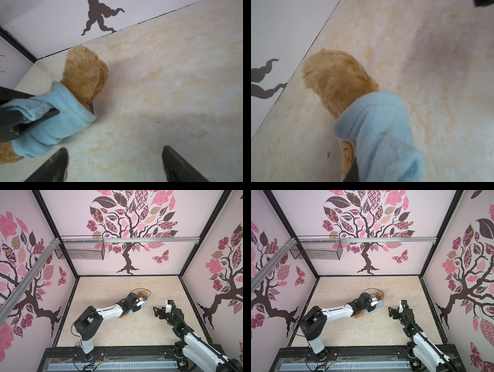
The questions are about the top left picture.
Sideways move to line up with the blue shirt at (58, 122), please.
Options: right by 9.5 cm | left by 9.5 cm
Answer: left by 9.5 cm
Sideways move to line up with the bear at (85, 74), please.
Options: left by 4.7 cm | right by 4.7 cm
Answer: left by 4.7 cm
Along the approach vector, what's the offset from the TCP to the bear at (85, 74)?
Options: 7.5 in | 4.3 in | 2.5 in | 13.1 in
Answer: 4.3 in
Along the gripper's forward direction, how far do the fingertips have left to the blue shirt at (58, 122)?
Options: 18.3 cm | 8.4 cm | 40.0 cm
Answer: 8.4 cm
